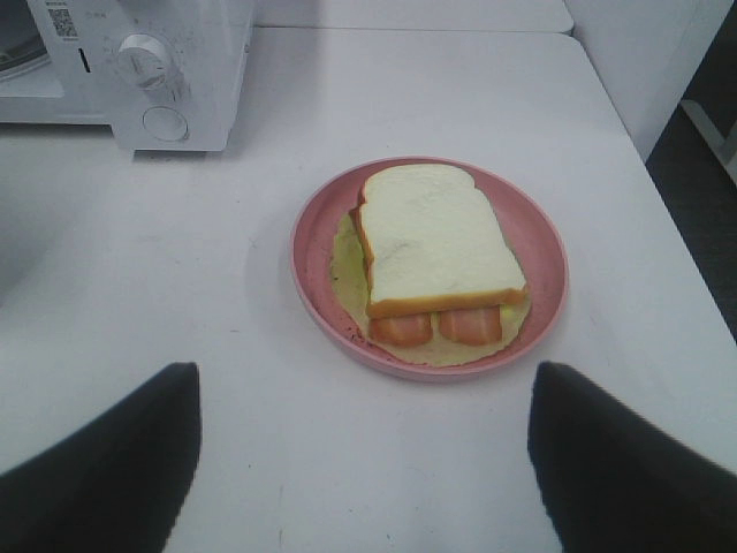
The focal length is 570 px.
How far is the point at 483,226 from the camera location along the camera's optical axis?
412 millimetres

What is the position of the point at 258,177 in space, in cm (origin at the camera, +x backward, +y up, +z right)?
(-51.6, 6.8, -9.8)

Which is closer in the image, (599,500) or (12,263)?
(599,500)

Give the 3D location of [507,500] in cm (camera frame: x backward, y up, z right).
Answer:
(-34.1, -14.5, 8.2)

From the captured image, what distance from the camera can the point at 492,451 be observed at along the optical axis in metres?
0.36

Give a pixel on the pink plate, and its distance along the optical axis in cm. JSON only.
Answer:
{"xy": [316, 260], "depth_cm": 43.8}

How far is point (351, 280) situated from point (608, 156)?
0.30 m

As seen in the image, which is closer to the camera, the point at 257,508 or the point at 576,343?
the point at 257,508

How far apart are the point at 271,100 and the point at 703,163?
1572 mm

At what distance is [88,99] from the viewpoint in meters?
0.47

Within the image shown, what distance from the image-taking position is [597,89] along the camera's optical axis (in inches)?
24.68

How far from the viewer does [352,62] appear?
2.109 feet

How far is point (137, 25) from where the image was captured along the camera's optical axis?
1.379 ft

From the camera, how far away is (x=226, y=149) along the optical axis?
21.22 inches

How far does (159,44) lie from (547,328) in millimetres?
344

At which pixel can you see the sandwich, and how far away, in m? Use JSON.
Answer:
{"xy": [438, 248], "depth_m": 0.397}

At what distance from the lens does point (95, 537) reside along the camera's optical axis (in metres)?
0.07

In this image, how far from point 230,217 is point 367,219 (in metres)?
0.13

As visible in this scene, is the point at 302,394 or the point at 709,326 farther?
the point at 709,326
